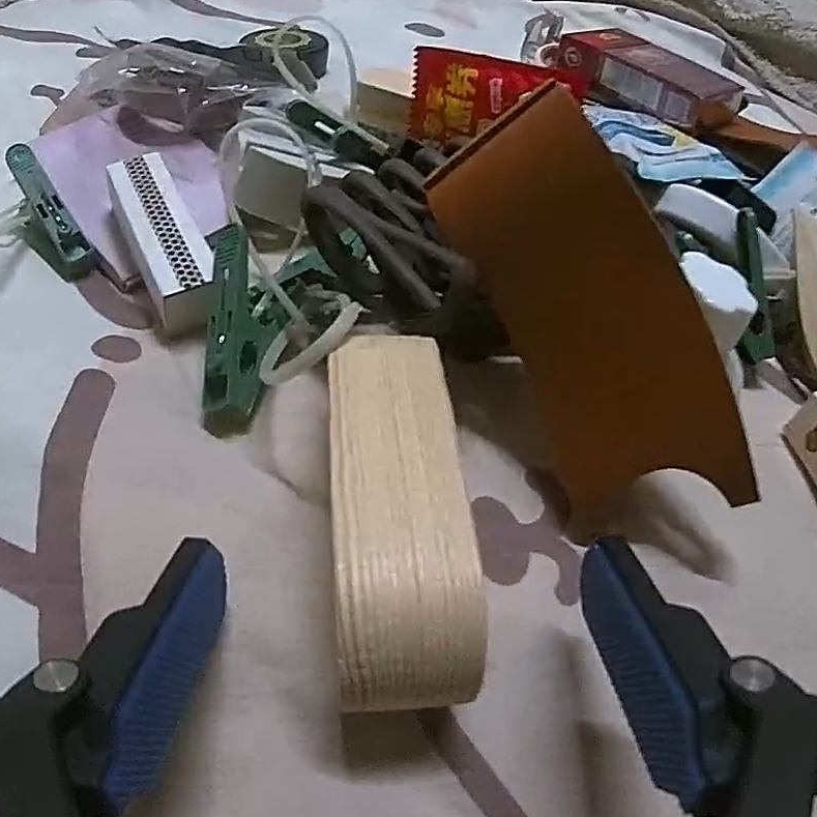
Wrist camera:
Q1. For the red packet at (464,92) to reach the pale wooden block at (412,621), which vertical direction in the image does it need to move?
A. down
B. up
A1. A.

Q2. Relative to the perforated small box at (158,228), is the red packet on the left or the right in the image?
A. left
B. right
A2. B.

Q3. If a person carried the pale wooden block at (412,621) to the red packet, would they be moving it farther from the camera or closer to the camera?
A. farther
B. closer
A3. A.

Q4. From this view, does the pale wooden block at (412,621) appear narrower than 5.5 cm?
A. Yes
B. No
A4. A.

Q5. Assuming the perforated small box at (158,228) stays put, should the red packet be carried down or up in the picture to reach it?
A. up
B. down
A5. B.

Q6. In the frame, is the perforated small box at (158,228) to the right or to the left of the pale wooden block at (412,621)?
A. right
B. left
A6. B.

